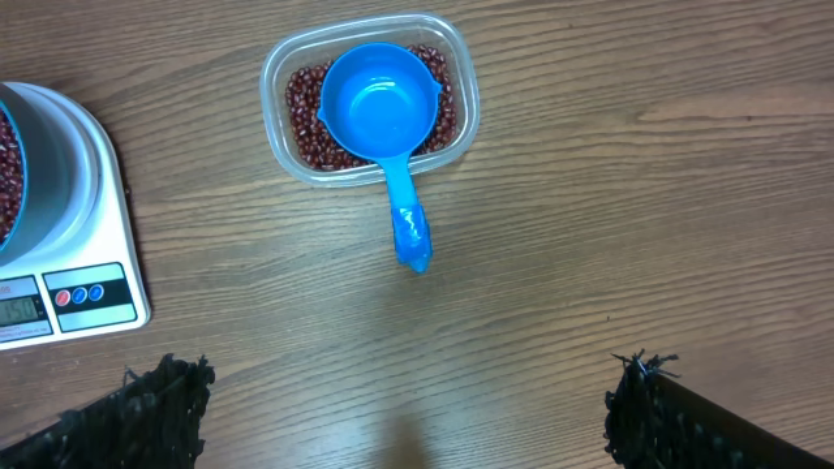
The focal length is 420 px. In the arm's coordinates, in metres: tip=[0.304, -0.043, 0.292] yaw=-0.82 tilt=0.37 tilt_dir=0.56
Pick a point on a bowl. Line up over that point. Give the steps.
Bowl: at (314, 46)
Where the gripper would land: (391, 249)
Gap right in the image ≈ -0.059 m
Gap up in the image ≈ 0.161 m
Image right, in the arm's axes = (cos(yaw), sin(yaw)) = (cos(-0.82), sin(-0.82)) = (0.682, -0.731)
Image up, in the arm's axes = (-sin(yaw), cos(yaw)) = (0.731, 0.682)
Move = gap right × image right + gap up × image up = -0.059 × (0.682, -0.731) + 0.161 × (0.731, 0.682) = (0.077, 0.153) m
Goal = tip + move = (0.304, -0.043) + (0.077, 0.153) = (0.381, 0.110) m
Length of the move = √(0.077² + 0.153²) = 0.171 m
Lined up to begin with (within 0.02 m)? 0.171 ≥ 0.02, so no
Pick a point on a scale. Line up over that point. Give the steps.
Scale: at (73, 297)
Where the gripper would land: (391, 249)
Gap right in the image ≈ -0.277 m
Gap up in the image ≈ -0.041 m
Image right, in the arm's axes = (cos(yaw), sin(yaw)) = (cos(-0.82), sin(-0.82)) = (0.682, -0.731)
Image up, in the arm's axes = (-sin(yaw), cos(yaw)) = (0.731, 0.682)
Move = gap right × image right + gap up × image up = -0.277 × (0.682, -0.731) + (-0.041) × (0.731, 0.682) = (-0.219, 0.175) m
Goal = tip + move = (0.304, -0.043) + (-0.219, 0.175) = (0.085, 0.132) m
Length of the move = √((-0.219)² + 0.175²) = 0.280 m
Lined up to begin with (within 0.02 m)? 0.280 ≥ 0.02, so no
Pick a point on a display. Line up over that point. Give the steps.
Display: at (24, 314)
Where the gripper would land: (391, 249)
Gap right in the image ≈ -0.319 m
Gap up in the image ≈ -0.057 m
Image right, in the arm's axes = (cos(yaw), sin(yaw)) = (cos(-0.82), sin(-0.82)) = (0.682, -0.731)
Image up, in the arm's axes = (-sin(yaw), cos(yaw)) = (0.731, 0.682)
Move = gap right × image right + gap up × image up = -0.319 × (0.682, -0.731) + (-0.057) × (0.731, 0.682) = (-0.259, 0.194) m
Goal = tip + move = (0.304, -0.043) + (-0.259, 0.194) = (0.045, 0.151) m
Length of the move = √((-0.259)² + 0.194²) = 0.324 m
Lined up to begin with (within 0.02 m)? 0.324 ≥ 0.02, so no
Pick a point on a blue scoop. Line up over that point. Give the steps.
Blue scoop: at (381, 89)
Where the gripper would land: (391, 249)
Gap right in the image ≈ -0.009 m
Gap up in the image ≈ 0.137 m
Image right, in the arm's axes = (cos(yaw), sin(yaw)) = (cos(-0.82), sin(-0.82)) = (0.682, -0.731)
Image up, in the arm's axes = (-sin(yaw), cos(yaw)) = (0.731, 0.682)
Move = gap right × image right + gap up × image up = -0.009 × (0.682, -0.731) + 0.137 × (0.731, 0.682) = (0.094, 0.100) m
Goal = tip + move = (0.304, -0.043) + (0.094, 0.100) = (0.398, 0.057) m
Length of the move = √(0.094² + 0.100²) = 0.137 m
Lined up to begin with (within 0.02 m)? 0.137 ≥ 0.02, so no
